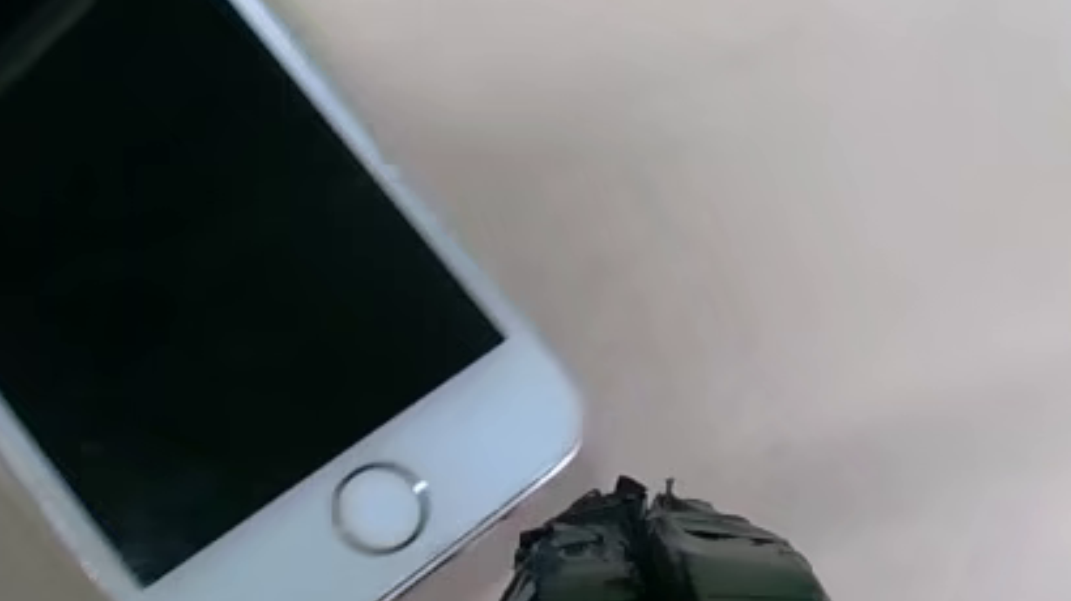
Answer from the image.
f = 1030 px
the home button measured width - 1.1 centimeters
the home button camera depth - 11.7 centimeters
